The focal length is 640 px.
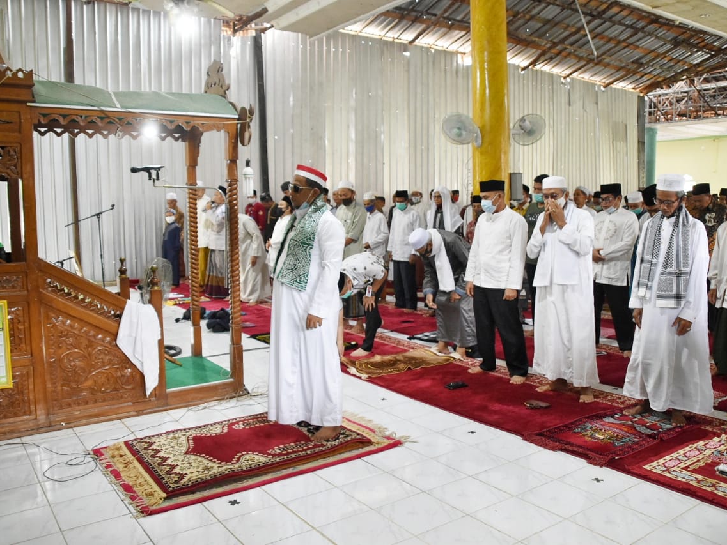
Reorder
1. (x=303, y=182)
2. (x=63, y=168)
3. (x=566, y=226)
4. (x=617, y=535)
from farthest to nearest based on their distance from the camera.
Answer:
(x=63, y=168) → (x=566, y=226) → (x=303, y=182) → (x=617, y=535)

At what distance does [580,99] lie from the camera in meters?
15.4

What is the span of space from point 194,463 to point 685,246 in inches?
117

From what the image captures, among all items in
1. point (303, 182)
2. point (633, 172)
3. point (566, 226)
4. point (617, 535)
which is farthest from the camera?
point (633, 172)

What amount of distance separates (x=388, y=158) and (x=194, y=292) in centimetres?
724

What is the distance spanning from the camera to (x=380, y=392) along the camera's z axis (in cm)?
464

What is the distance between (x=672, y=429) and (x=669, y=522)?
47.4 inches

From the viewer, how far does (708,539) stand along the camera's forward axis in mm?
2493

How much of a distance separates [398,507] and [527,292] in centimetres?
507

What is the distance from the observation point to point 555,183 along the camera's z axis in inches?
173

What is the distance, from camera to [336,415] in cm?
359

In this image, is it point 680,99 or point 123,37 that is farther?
point 680,99

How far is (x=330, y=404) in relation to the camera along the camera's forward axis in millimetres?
3572

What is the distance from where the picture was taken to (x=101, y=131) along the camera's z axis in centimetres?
448

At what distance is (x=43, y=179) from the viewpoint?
9155 mm

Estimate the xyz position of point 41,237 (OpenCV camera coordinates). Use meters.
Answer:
(-4.63, -0.51, 9.26)

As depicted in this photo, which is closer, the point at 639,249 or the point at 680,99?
the point at 639,249

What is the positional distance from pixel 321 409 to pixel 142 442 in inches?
40.1

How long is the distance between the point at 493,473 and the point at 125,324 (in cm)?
234

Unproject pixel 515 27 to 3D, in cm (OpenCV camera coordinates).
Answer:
(287, -463, 1206)

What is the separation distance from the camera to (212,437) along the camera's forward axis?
364cm

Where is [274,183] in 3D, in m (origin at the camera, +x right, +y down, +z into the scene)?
(-1.50, -1.52, 10.85)

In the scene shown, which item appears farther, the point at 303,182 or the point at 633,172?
the point at 633,172
